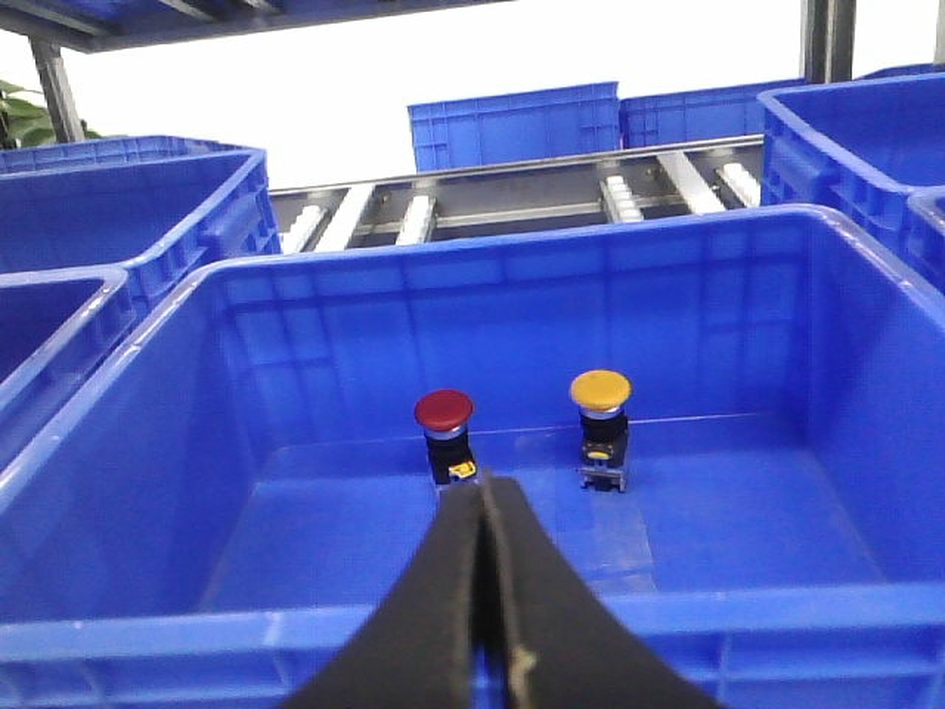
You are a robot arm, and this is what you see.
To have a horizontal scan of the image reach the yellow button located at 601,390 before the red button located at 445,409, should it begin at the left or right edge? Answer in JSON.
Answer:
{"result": "right"}
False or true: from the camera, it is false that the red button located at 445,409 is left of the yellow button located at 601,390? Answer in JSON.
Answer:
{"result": "false"}
